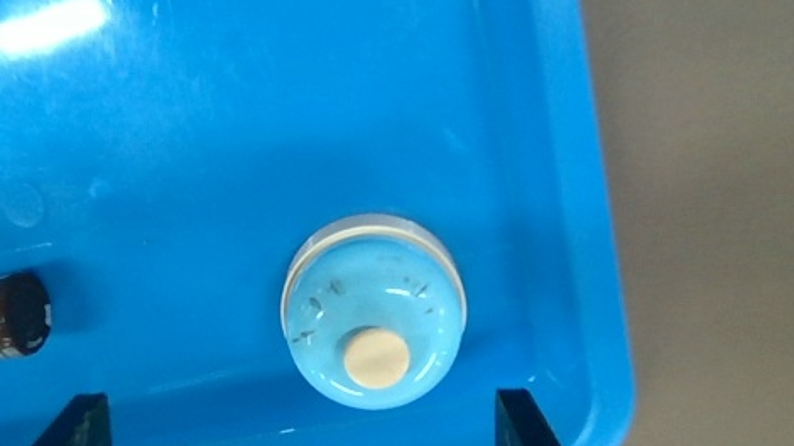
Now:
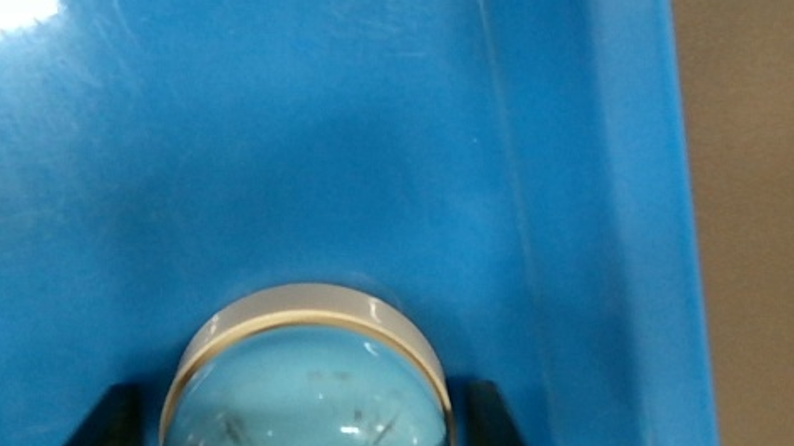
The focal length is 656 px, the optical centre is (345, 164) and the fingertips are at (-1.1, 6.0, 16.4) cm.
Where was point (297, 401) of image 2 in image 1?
[371, 271]
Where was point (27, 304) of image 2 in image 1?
[197, 225]
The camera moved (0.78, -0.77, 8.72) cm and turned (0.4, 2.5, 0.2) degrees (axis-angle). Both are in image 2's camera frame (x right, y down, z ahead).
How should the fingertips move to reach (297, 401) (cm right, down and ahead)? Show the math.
In image 1: (371, 271)
Lens distortion: small
Corrected for the turn = (371, 271) rotated by (-0.4, -2.5, -0.2) degrees = (343, 276)
Shift in y = 276 - 401 = -125 px
Pixels from centre = 276 - 164 = 112 px
Depth = (focal length · move down - pixels from centre · move ahead) / shift = (656 · (-0.77) - 112 · 8.72) / (-125) = (-505.12 - 976.64) / (-125) = -1481.76 / (-125) = 11.9 cm
Right of the camera = (x - centre x) · depth / focal length = (297 - 345) · 11.9 / 656 = -0.9 cm
Down from the camera = (y - centre y) · depth / focal length = (401 - 164) · 11.9 / 656 = 4.3 cm
Offset = (right, down, depth) - fingertips = (-0.9, 4.3, 11.9) - (-1.1, 6.0, 16.4) = (0.2, -1.7, -4.5) cm
Between the fingers? no
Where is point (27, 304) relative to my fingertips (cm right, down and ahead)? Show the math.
In image 1: (197, 225)
Lens distortion: small
Corrected for the turn = (197, 225) rotated by (-0.4, -2.5, -0.2) degrees = (167, 231)
Shift in x = 167 - 27 = 140 px
Pixels from centre = 167 - 345 = -178 px
Depth = (focal length · move right - pixels from centre · move ahead) / shift = (656 · 0.78 - (-178) · 8.72) / 140 = (511.68 - (-1552.16)) / 140 = 2063.84 / 140 = 14.7 cm
Right of the camera = (x - centre x) · depth / focal length = (27 - 345) · 14.7 / 656 = -7.1 cm
Down from the camera = (y - centre y) · depth / focal length = (304 - 164) · 14.7 / 656 = 3.1 cm
Offset = (right, down, depth) - fingertips = (-7.1, 3.1, 14.7) - (-1.1, 6.0, 16.4) = (-6.0, -2.9, -1.7) cm
Between the fingers? no
